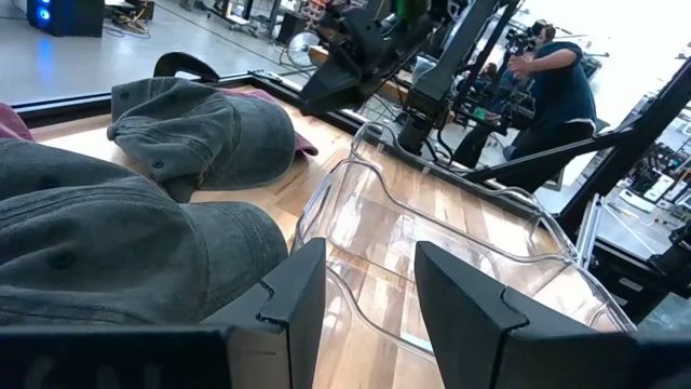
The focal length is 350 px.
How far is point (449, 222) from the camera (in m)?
0.567
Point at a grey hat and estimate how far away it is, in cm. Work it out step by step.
Location: (209, 139)
Edges: (110, 139), (294, 139)
Apparent size = 294 - 110 = 184 px
Physical size ≈ 20.5 cm
Distance from the camera = focal length × physical size / apparent size = 350 × 20.5 / 184 = 39.0 cm
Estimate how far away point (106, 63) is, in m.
2.913
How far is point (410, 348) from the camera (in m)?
0.304
